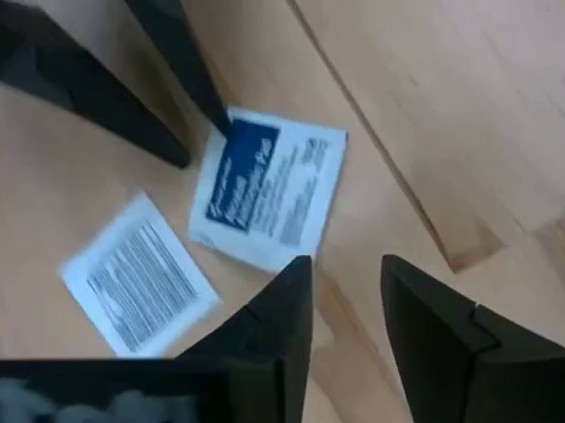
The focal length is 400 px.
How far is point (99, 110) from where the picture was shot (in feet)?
0.408

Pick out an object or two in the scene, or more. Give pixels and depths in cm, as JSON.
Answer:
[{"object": "blue-print packet", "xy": [269, 186], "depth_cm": 13.7}]

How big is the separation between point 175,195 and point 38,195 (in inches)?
2.54

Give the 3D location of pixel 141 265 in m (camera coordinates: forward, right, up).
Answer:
(0.154, -0.052, -0.020)

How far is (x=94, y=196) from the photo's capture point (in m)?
0.162

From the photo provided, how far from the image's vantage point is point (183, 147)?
141 millimetres

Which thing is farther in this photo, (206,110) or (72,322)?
(72,322)

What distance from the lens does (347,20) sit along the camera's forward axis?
12.7cm

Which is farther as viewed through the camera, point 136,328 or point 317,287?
point 136,328

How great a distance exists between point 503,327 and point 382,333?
6.1 centimetres

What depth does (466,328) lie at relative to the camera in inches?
2.58

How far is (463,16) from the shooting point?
0.115m

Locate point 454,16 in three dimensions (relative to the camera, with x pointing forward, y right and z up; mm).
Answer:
(116, 53, 60)

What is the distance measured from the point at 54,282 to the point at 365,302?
0.126 metres

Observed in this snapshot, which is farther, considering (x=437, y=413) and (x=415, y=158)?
(x=415, y=158)

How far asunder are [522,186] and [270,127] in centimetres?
8.1

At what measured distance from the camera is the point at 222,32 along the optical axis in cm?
14.3

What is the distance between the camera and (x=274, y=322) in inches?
2.72
